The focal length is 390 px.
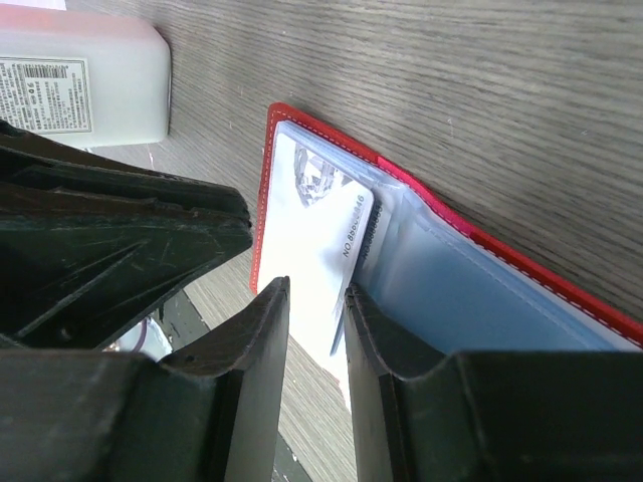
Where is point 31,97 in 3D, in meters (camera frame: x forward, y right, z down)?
(0.222, -0.166, -0.081)

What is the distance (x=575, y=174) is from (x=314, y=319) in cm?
11.4

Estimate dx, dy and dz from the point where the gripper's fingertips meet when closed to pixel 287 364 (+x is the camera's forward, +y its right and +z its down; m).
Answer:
(0.070, -0.017, 0.051)

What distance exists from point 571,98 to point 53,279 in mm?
152

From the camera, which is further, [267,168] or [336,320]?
[267,168]

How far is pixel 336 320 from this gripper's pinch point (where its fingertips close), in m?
0.019

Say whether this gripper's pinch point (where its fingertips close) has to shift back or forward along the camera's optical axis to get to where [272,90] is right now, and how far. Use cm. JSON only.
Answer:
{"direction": "forward", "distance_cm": 2.2}

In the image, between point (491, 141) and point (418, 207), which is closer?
point (491, 141)

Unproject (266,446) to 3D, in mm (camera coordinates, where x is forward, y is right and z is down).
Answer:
(93, -13, 49)

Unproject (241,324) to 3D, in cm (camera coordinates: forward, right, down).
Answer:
(9.7, -2.0, 2.1)

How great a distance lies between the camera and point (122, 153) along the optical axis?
16.74 inches

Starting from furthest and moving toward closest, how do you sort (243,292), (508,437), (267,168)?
(243,292)
(267,168)
(508,437)

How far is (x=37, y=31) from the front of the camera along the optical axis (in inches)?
8.19

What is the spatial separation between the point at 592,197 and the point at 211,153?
202 millimetres

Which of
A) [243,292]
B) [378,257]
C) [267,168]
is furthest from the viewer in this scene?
[243,292]

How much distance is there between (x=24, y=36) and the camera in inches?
8.05

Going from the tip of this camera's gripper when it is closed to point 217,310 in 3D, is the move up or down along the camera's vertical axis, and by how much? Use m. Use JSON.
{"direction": "down", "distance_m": 0.034}

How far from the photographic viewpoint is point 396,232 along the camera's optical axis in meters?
0.128

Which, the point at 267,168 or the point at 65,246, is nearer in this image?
the point at 65,246

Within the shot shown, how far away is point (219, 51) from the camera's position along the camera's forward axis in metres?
0.202

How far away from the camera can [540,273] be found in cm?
9.5

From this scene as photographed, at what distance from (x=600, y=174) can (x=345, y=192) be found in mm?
75

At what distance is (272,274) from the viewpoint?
18.9cm

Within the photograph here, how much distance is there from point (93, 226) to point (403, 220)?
0.094 m

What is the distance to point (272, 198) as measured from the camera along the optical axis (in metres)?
0.173

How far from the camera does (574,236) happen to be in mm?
88

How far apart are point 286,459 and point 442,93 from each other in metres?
0.239
